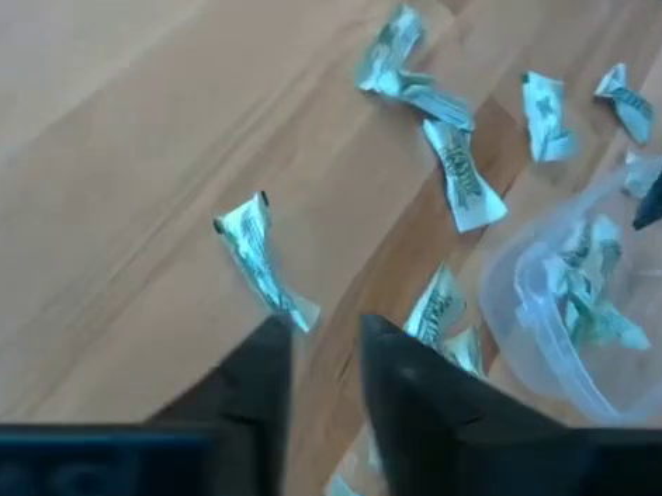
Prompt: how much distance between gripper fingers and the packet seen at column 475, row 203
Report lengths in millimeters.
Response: 161

